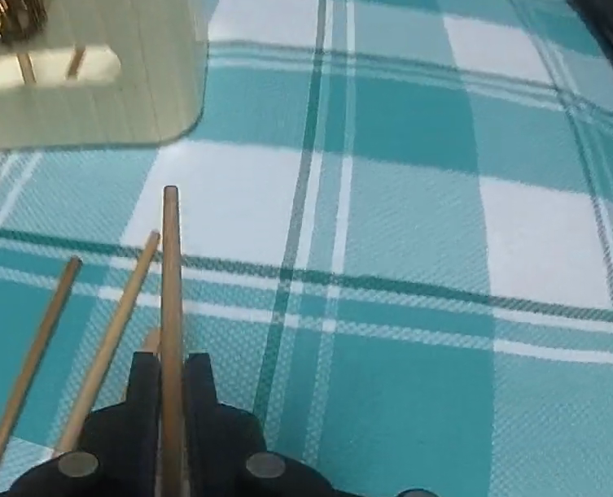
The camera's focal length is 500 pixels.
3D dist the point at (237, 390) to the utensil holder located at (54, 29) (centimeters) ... 18.0
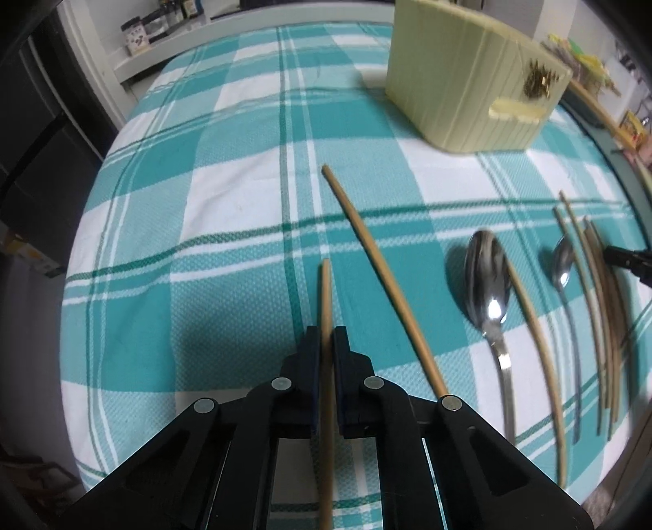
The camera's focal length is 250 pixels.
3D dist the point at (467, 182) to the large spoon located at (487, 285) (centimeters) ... 10.0
